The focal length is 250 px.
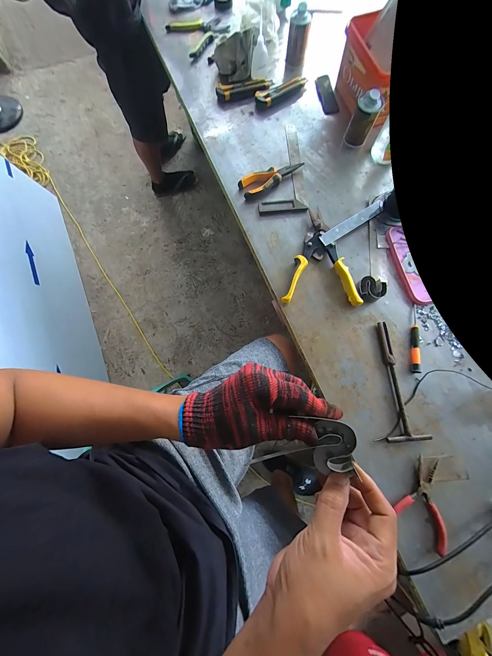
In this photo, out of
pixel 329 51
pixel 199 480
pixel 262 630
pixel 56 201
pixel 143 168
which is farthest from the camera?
pixel 143 168

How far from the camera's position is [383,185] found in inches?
23.58

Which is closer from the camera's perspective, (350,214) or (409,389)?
(409,389)

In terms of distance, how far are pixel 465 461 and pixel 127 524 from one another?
0.560 metres

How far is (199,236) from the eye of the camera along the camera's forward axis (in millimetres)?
1385

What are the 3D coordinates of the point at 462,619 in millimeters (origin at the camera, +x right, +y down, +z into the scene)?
(336, 452, 393)

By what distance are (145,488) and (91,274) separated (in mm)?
1302

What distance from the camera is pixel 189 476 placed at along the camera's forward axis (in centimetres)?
40.0

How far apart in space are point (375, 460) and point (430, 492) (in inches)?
3.90

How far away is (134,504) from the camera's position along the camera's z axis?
0.318 meters

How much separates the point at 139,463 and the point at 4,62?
2.610m

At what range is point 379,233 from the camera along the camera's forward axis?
56.6 centimetres

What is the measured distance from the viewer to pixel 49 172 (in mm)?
1492

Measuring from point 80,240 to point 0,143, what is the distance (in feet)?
2.570

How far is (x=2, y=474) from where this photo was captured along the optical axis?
0.206m

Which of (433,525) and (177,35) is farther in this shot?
(177,35)

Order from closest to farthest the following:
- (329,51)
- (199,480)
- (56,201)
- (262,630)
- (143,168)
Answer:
(262,630) < (199,480) < (329,51) < (56,201) < (143,168)

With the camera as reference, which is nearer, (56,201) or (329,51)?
(329,51)

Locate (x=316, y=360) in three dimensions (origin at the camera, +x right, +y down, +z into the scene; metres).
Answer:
(0.140, 0.065, 0.504)

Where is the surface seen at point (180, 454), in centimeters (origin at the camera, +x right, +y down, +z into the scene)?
(-10.5, 20.1, 40.3)

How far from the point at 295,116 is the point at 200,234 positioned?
82.9cm

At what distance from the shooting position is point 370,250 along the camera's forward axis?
22.04 inches

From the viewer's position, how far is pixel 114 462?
1.278 ft
